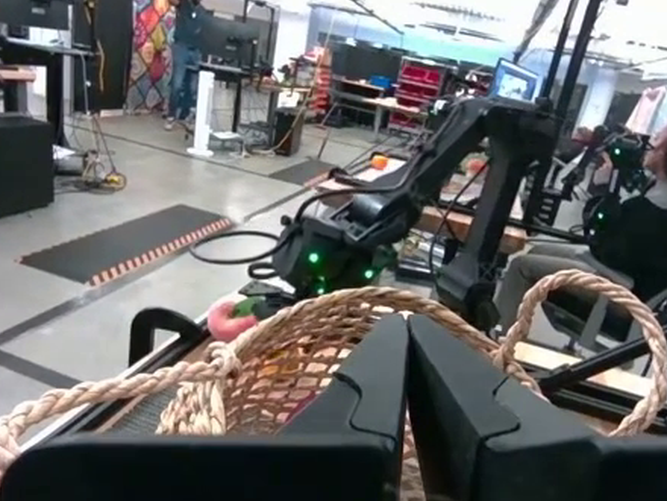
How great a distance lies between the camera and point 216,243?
11.249ft

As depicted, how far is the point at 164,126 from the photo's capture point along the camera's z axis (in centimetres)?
609.3

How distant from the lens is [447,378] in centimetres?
7.3

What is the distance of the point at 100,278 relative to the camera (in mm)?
2723

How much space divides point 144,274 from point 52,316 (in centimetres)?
61.1

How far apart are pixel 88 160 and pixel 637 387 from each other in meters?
4.558

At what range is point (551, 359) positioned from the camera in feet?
2.478

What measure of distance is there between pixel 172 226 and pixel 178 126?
9.954 ft

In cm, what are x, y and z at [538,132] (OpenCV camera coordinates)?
(25.8, -14.7, 59.7)

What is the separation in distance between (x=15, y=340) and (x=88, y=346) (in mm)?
277

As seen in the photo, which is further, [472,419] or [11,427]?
[11,427]

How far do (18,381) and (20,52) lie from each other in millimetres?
2811

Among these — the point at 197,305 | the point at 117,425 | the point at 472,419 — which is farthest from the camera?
the point at 197,305

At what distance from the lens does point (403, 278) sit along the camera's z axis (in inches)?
104.09

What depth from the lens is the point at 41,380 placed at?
6.287 ft

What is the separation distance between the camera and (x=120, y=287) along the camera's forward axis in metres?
2.674

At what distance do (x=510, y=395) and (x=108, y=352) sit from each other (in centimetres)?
233.0

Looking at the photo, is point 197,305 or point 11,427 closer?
point 11,427

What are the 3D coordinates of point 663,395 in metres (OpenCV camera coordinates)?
(0.208, 0.091, 0.292)

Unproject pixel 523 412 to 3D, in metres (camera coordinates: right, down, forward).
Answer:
(0.025, 0.021, 0.062)

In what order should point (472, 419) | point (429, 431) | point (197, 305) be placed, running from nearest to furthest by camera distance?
point (472, 419)
point (429, 431)
point (197, 305)

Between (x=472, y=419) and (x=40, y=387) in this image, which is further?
(x=40, y=387)

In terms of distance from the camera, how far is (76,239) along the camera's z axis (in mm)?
3147
